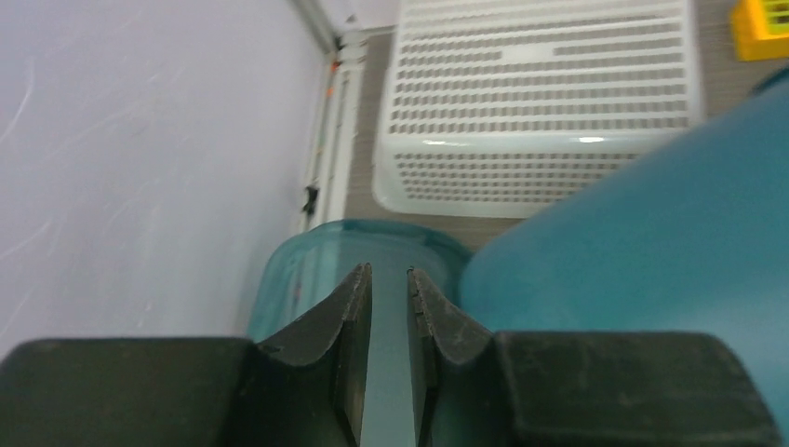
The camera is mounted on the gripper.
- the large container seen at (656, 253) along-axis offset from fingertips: 3.8 cm
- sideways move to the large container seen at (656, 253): right: 13.7 cm
